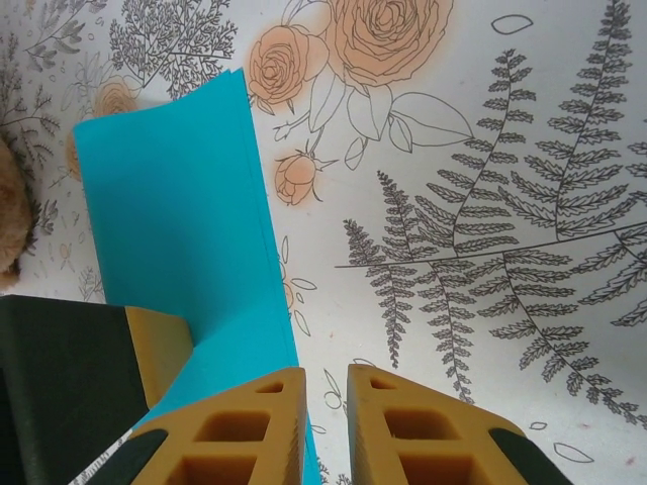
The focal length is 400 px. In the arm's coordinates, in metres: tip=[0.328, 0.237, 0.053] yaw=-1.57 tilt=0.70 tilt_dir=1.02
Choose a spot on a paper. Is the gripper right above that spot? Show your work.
Paper: at (172, 171)
Where the gripper would land: (398, 338)
Gap right in the picture ≈ -0.106 m
Gap up in the picture ≈ 0.055 m
Picture right, in the arm's axes = (cos(yaw), sin(yaw)) = (cos(-1.57), sin(-1.57)) = (0.001, -1.000)
Picture up, in the arm's axes = (-sin(yaw), cos(yaw)) = (1.000, 0.001)
Move = gap right × picture right + gap up × picture up = -0.106 × (0.001, -1.000) + 0.055 × (1.000, 0.001) = (0.055, 0.106) m
Target = tip + move = (0.328, 0.237) + (0.055, 0.106) = (0.383, 0.343) m
Length of the move = √(0.055² + 0.106²) = 0.119 m
Lined up (within 0.02 m)? 0.119 ≥ 0.02, so no
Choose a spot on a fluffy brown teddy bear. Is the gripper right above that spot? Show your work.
Fluffy brown teddy bear: at (14, 202)
Where the gripper would land: (398, 338)
Gap right in the picture ≈ -0.246 m
Gap up in the picture ≈ 0.041 m
Picture right, in the arm's axes = (cos(yaw), sin(yaw)) = (cos(-1.57), sin(-1.57)) = (0.001, -1.000)
Picture up, in the arm's axes = (-sin(yaw), cos(yaw)) = (1.000, 0.001)
Move = gap right × picture right + gap up × picture up = -0.246 × (0.001, -1.000) + 0.041 × (1.000, 0.001) = (0.041, 0.246) m
Target = tip + move = (0.328, 0.237) + (0.041, 0.246) = (0.369, 0.483) m
Length of the move = √(0.041² + 0.246²) = 0.249 m
Lined up (within 0.02 m)? 0.249 ≥ 0.02, so no
